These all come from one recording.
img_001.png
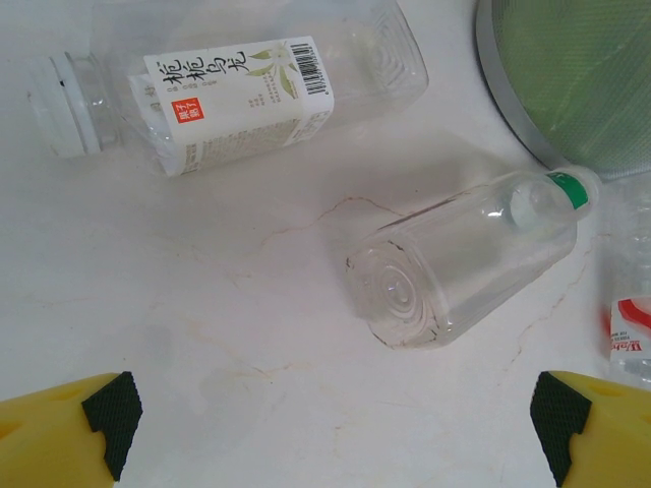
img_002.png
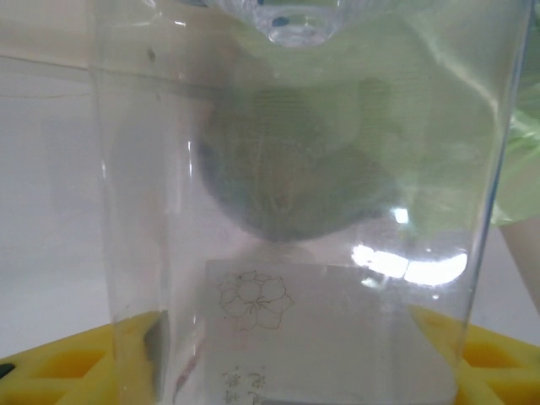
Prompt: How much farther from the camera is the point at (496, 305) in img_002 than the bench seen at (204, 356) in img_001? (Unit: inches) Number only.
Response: 15.0

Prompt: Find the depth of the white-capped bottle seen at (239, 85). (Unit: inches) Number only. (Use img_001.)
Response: 6.9

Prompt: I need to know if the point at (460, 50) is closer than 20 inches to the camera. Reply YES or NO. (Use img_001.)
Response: YES

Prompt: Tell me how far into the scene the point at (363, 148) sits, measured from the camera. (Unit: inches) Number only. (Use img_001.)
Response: 10.1

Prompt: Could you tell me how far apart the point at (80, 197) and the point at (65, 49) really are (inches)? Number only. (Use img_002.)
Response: 6.7

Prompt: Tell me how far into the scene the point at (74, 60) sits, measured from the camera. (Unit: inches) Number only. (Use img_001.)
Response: 6.1

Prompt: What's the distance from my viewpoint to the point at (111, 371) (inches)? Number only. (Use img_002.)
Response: 2.5

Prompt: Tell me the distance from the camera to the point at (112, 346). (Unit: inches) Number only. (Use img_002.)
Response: 2.8

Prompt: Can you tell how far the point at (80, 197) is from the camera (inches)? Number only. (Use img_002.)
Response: 12.4

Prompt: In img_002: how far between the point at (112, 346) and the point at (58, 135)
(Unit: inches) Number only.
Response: 12.8

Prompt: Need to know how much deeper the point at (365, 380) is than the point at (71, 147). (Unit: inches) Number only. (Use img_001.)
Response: 2.4

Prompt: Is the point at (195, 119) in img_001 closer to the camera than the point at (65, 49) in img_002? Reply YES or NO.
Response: YES

